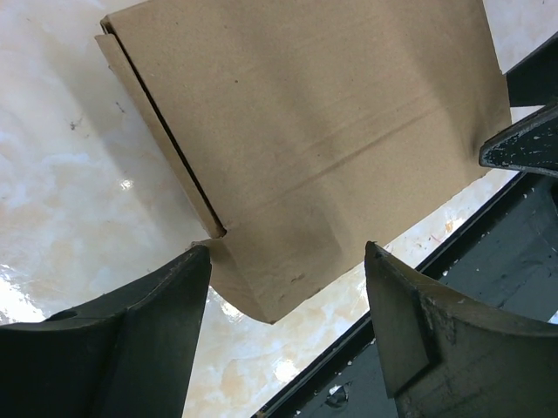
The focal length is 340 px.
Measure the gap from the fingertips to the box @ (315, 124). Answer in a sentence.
Measured from the fingertips, the box is 5.8 centimeters away.
